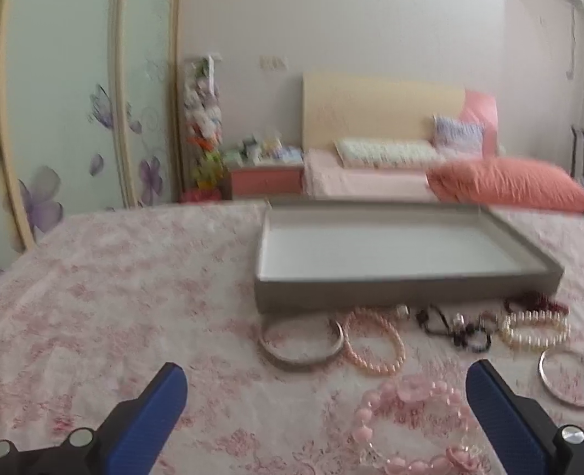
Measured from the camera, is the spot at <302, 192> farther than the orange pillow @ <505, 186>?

Yes

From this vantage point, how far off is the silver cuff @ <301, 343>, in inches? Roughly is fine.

10

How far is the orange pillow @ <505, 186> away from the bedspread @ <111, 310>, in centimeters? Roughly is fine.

138

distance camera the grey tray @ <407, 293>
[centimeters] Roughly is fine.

28

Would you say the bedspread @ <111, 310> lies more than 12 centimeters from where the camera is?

Yes

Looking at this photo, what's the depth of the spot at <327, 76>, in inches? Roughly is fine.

82

